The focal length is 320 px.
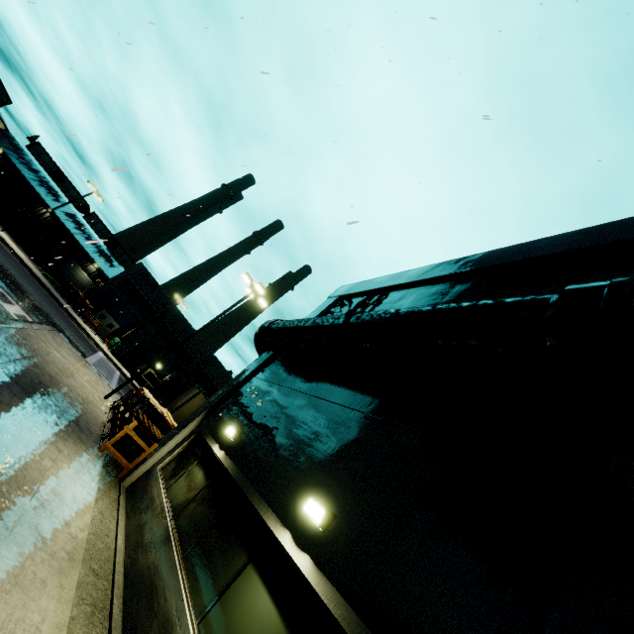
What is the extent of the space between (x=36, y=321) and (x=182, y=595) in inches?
711

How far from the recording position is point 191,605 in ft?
15.4

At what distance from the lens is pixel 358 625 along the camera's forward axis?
324cm

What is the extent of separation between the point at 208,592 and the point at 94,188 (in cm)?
4292

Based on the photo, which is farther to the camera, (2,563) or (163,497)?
(163,497)

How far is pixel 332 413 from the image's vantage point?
6.78 metres

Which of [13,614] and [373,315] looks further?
[373,315]

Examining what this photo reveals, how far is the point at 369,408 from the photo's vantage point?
6199 millimetres

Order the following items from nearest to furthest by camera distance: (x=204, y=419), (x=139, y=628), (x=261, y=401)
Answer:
(x=139, y=628) < (x=261, y=401) < (x=204, y=419)

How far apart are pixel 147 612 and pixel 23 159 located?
194 ft

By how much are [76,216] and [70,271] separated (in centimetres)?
836

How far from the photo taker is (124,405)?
52.3 ft

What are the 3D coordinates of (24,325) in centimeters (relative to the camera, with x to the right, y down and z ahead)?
(-1182, 34, 1280)

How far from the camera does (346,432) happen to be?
5.98 metres

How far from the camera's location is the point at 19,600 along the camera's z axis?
145 inches

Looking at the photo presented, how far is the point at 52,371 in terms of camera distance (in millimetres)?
11562

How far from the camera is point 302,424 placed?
707cm

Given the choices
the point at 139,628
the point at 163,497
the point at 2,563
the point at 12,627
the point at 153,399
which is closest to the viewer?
the point at 12,627

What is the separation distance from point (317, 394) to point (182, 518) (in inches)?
153

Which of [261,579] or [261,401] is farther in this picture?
[261,401]

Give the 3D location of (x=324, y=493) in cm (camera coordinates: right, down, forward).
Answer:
(12, 278, 499)

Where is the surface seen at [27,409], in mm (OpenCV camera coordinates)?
(-6873, 2197, 7520)

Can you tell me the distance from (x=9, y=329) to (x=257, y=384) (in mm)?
8708
